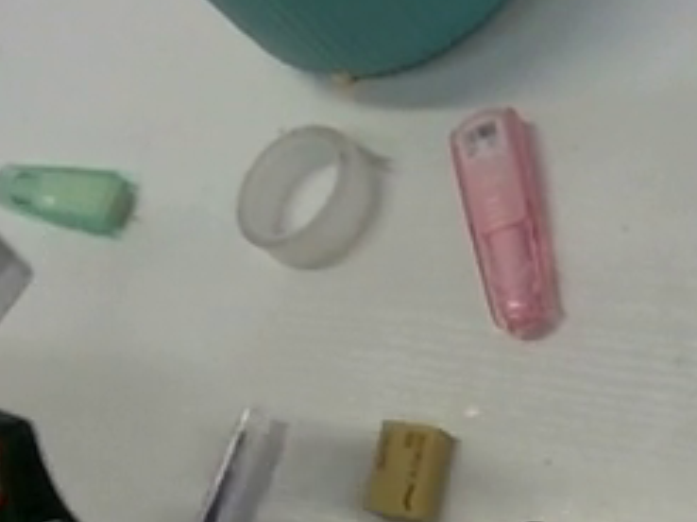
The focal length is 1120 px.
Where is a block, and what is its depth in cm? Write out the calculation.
Location: (409, 469)
Edges: (398, 519), (421, 423)
Span in pixels = √((421 - 398)² + (519 - 423)²) = 99 px
Real span ≈ 3.3 cm
Depth = focal length × real span / span in pixels = 1120 × 3.3 / 99 = 37.3 cm
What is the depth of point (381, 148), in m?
0.43
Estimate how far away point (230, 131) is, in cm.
47.3
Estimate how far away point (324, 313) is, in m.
0.42
